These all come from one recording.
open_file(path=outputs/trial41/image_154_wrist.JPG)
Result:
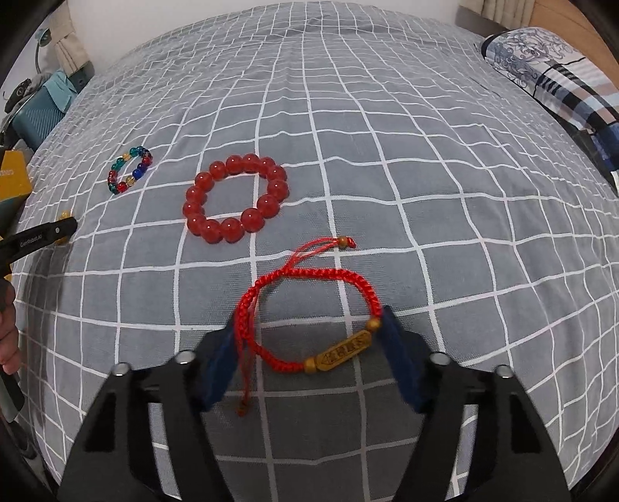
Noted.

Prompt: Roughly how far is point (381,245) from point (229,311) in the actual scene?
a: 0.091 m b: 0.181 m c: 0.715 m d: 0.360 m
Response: a

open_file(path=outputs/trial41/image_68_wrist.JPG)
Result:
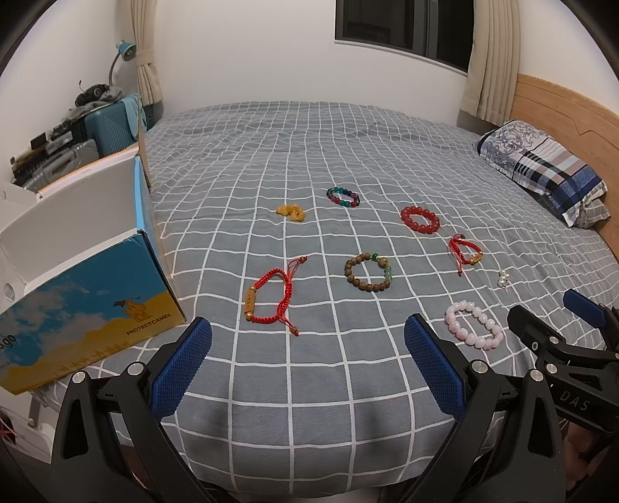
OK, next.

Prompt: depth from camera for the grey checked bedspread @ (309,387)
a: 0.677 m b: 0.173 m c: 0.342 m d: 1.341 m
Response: b

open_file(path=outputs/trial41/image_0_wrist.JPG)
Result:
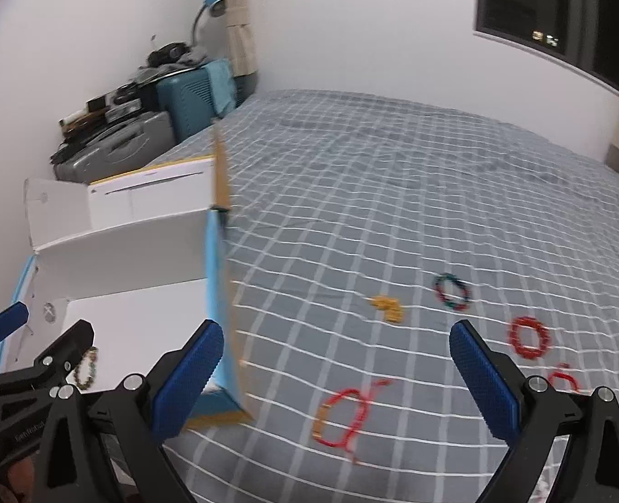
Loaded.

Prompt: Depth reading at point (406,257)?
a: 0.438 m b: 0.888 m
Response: a

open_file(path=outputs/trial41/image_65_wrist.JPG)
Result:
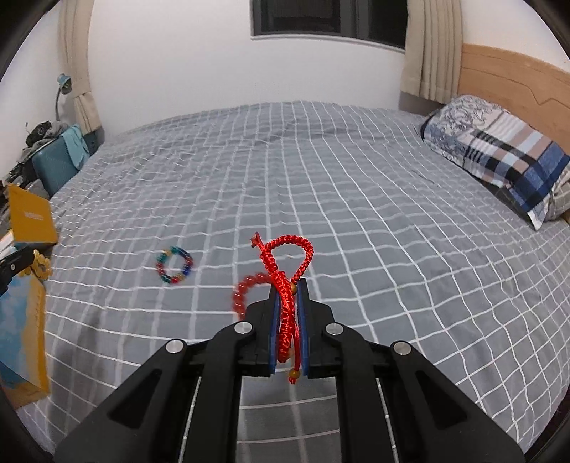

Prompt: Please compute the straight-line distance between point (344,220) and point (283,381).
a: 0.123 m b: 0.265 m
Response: b

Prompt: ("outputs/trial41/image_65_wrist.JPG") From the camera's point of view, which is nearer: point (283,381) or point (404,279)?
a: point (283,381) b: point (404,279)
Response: a

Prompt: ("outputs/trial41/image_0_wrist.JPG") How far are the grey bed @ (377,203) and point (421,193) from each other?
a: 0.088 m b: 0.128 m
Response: b

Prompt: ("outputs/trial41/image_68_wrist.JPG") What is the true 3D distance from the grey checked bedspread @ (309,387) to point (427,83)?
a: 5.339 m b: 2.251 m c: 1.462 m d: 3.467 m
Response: c

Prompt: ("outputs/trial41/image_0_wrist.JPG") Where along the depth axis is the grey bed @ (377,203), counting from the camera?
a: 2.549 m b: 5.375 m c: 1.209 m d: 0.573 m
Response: d

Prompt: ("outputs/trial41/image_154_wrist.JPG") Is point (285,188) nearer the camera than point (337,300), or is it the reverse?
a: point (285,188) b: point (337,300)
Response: b

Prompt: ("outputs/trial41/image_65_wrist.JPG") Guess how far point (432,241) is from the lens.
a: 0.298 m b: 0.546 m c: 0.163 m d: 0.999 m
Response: a

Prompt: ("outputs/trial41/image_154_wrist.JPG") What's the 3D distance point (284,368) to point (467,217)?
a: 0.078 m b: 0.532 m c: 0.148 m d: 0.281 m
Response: c

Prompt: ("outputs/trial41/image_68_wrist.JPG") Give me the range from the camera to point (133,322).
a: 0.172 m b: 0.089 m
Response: a

